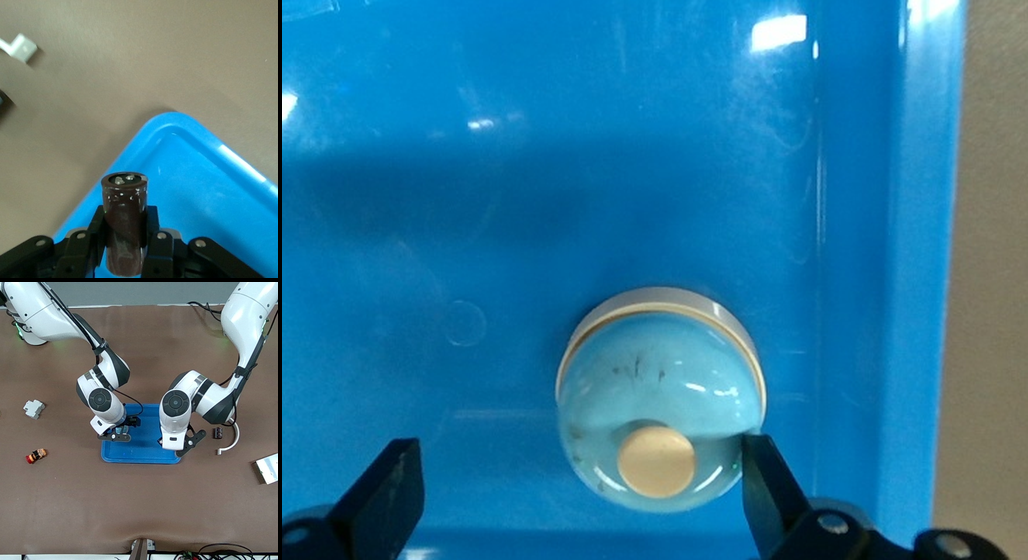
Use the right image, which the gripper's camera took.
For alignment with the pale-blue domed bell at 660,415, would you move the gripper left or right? right
